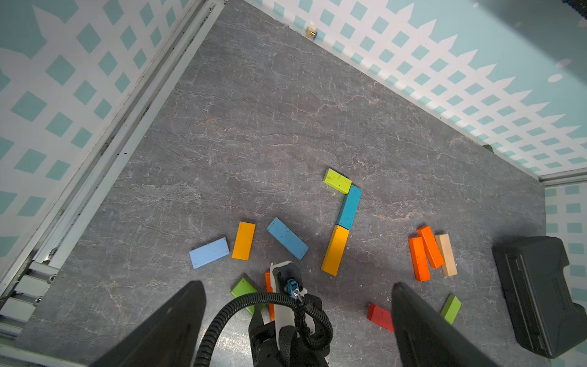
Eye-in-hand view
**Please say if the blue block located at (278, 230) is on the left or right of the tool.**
Left!

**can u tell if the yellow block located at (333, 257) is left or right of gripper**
Right.

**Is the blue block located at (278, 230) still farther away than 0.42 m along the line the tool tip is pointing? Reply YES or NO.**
NO

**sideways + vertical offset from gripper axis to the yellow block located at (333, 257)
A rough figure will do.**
Move 0.08 m right and 0.23 m down.

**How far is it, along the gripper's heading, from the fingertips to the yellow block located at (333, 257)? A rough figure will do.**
Roughly 0.24 m ahead of the tips.

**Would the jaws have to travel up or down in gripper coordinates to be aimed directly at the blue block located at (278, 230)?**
Go down.

